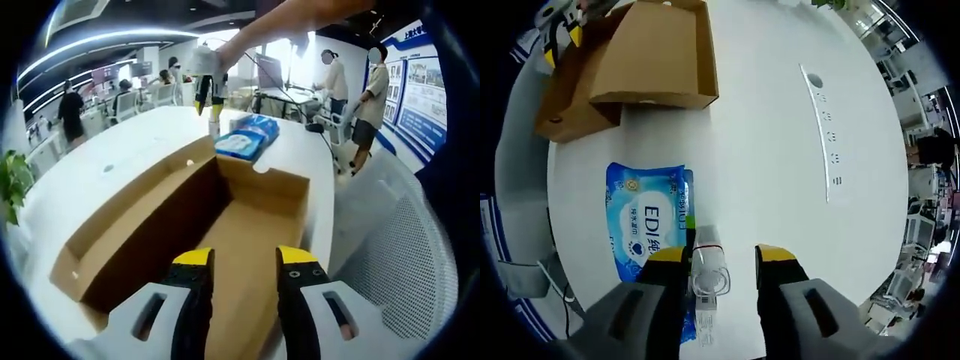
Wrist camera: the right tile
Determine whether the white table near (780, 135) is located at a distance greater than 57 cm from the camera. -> No
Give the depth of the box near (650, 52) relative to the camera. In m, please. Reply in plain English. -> The distance from the camera to the box near (650, 52) is 0.162 m.
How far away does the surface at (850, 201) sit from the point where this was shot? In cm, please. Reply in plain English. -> The surface at (850, 201) sits 24.3 cm from the camera.
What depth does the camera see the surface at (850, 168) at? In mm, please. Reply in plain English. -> The distance between the lens and the surface at (850, 168) is 247 mm.
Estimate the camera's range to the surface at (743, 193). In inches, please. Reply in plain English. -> The distance between the lens and the surface at (743, 193) is 8.7 in.
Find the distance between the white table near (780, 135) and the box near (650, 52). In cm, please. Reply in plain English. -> The box near (650, 52) lies at a distance from the white table near (780, 135) of about 24.3 cm.
